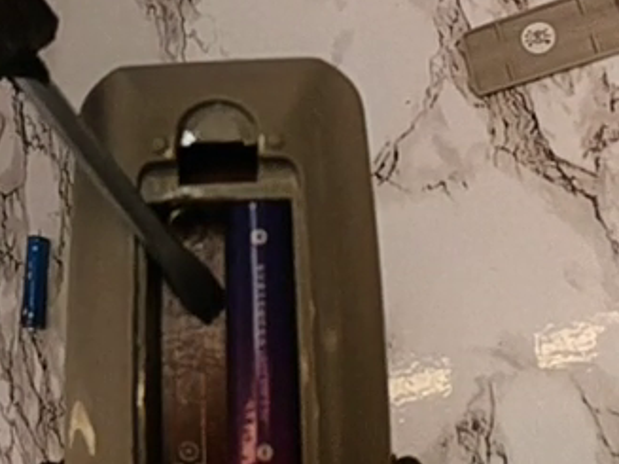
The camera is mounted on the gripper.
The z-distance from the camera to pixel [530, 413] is 175 mm.
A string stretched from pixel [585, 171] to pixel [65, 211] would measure 219 mm.
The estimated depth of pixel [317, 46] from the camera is 233 mm.
